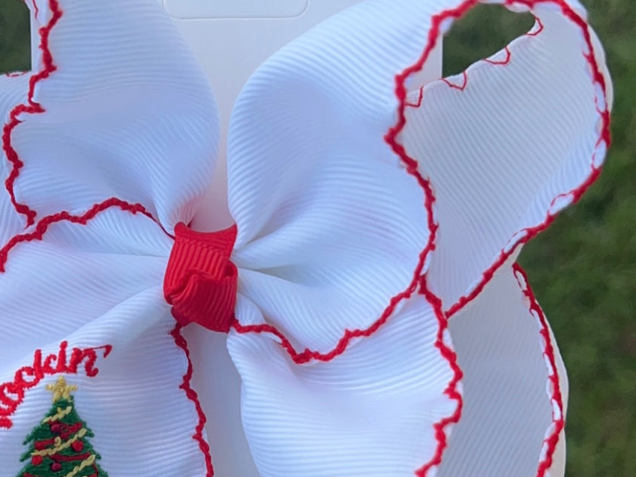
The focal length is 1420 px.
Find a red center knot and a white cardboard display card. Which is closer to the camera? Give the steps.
Red center knot: at (202, 277), depth: about 23.4 cm
White cardboard display card: at (232, 49), depth: about 26.6 cm
Comparison: 23.4 < 26.6
Closer to the camera: red center knot
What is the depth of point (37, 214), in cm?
24.5
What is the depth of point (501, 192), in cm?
22.7
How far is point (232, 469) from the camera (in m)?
0.259
